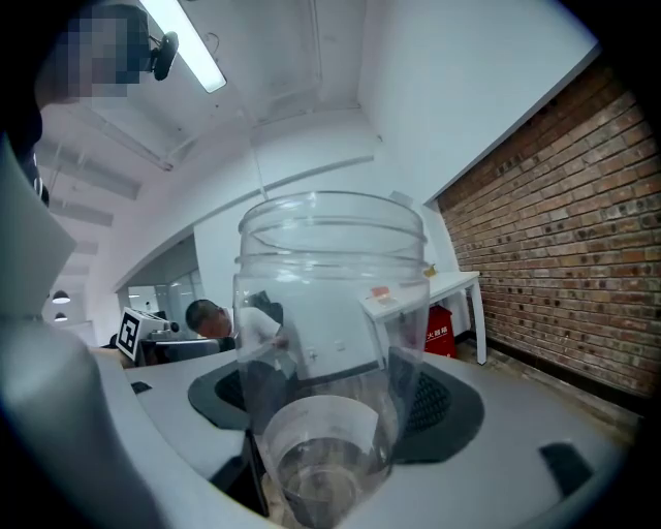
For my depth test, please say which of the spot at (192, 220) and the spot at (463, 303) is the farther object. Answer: spot at (192, 220)
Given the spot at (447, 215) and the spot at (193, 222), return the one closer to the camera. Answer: spot at (447, 215)
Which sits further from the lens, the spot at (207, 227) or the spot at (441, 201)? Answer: spot at (207, 227)
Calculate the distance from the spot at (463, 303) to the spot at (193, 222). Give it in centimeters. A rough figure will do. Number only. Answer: 302
